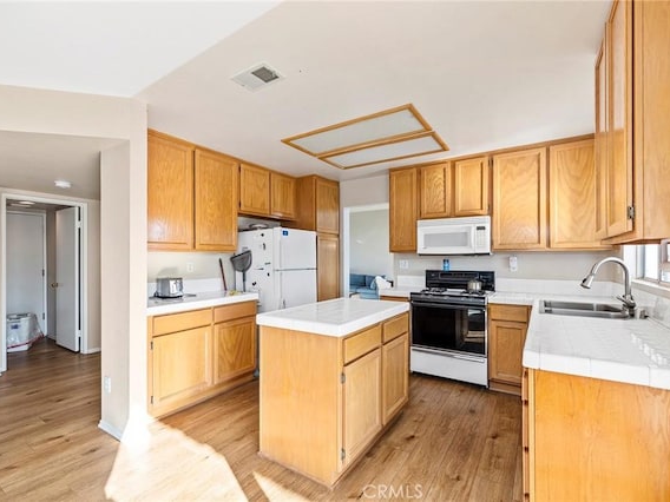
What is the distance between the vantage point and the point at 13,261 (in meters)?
5.06

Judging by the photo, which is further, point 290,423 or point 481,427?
point 481,427

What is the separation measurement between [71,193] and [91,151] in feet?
7.04

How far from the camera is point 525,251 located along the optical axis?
11.9 feet

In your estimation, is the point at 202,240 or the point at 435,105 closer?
the point at 435,105

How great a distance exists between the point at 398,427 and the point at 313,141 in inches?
98.8

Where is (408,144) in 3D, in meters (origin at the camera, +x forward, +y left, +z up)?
(3.23, -0.69, 1.01)

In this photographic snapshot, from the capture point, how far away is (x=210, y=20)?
1.56 metres

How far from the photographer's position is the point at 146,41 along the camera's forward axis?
5.63 feet

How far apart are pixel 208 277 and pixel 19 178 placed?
2.03 meters

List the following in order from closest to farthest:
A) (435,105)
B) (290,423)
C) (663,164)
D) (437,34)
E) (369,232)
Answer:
1. (663,164)
2. (437,34)
3. (290,423)
4. (435,105)
5. (369,232)

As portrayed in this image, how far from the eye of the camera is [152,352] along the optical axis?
8.44ft

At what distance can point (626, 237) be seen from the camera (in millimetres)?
1318

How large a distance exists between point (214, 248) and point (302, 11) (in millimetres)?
2433

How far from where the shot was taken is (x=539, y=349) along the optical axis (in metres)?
1.30

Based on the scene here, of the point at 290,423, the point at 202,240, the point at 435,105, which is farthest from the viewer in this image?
the point at 202,240

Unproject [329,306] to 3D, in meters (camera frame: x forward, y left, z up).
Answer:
(2.40, 0.04, -0.40)

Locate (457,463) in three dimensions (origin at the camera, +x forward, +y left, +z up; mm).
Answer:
(2091, -745, -1304)

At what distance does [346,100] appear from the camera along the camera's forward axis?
2340mm

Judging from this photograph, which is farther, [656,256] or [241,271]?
[241,271]

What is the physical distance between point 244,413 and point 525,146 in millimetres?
3573

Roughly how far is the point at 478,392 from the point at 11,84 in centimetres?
424

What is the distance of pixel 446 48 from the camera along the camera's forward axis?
1782mm
